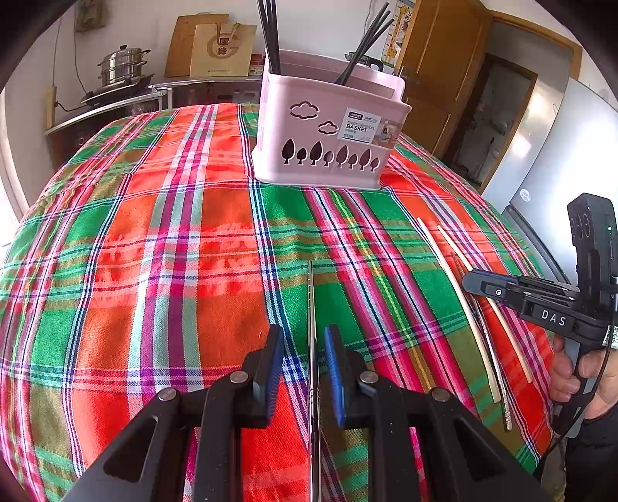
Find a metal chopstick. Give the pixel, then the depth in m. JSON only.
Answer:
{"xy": [310, 293], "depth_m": 0.150}

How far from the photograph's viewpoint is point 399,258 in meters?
0.19

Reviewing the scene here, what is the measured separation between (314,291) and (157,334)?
100 mm

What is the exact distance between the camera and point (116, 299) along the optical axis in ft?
0.38

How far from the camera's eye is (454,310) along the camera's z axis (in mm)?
167

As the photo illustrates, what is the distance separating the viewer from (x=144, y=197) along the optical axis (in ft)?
0.57

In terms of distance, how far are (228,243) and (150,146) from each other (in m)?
0.24

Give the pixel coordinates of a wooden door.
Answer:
(436, 70)

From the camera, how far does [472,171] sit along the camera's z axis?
114.77 inches

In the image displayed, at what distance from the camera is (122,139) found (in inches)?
10.22

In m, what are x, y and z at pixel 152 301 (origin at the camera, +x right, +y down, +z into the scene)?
(-0.093, 0.019, 0.121)

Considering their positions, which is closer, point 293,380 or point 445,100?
point 293,380

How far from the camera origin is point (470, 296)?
0.18m

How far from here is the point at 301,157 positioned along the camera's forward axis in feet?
0.70

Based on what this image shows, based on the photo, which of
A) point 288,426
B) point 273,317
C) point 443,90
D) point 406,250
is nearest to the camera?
point 288,426

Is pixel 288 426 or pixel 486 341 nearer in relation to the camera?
pixel 288 426

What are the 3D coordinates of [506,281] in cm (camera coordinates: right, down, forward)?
(16.5, 0.9, 14.4)

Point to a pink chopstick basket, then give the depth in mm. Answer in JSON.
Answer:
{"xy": [329, 128], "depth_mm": 193}

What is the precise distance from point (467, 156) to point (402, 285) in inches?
152.19

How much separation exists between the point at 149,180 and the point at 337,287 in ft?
0.69

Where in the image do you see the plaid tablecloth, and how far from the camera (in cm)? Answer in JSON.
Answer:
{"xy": [154, 250], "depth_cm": 14.3}

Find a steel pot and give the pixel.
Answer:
[122,66]
